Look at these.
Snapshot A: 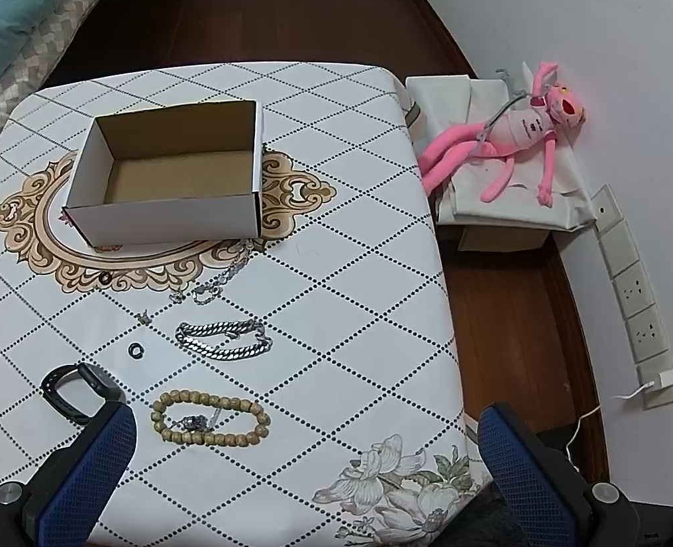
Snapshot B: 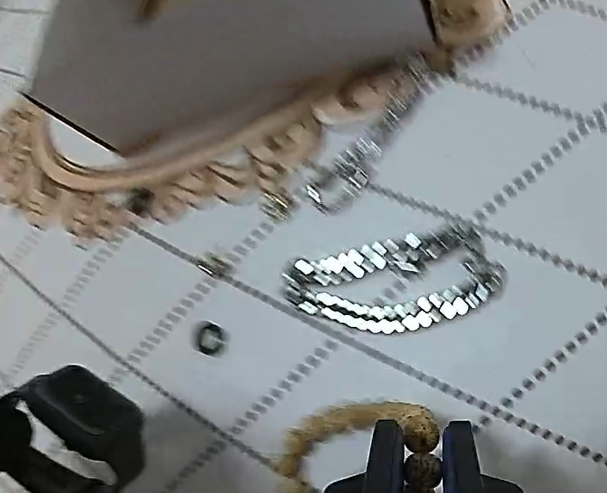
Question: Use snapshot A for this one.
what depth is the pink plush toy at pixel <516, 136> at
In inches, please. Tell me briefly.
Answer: Roughly 30.8 inches from the viewpoint.

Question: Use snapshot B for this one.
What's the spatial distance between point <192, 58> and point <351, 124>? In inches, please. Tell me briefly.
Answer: Close to 2.9 inches.

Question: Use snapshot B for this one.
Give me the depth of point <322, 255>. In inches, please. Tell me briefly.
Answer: 8.1 inches.

